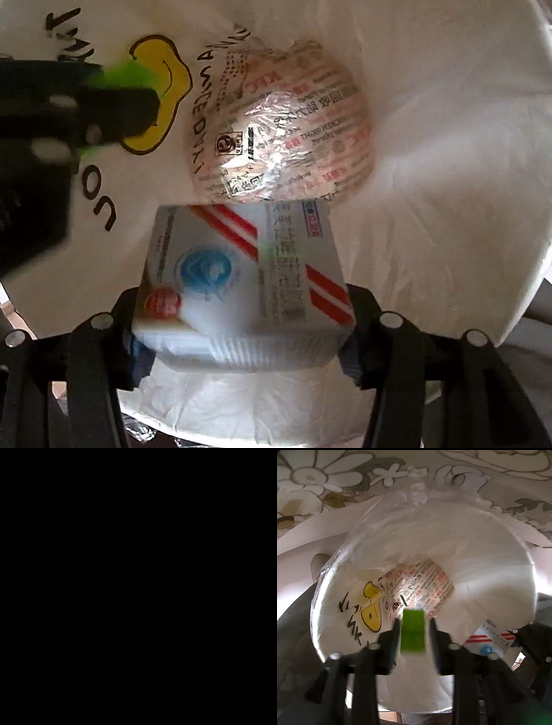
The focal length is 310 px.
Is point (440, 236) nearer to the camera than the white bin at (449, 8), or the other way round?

the white bin at (449, 8)

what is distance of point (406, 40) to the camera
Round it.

approx. 12 cm

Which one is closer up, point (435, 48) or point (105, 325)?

point (105, 325)

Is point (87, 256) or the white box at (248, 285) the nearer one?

the white box at (248, 285)

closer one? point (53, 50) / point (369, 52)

point (53, 50)

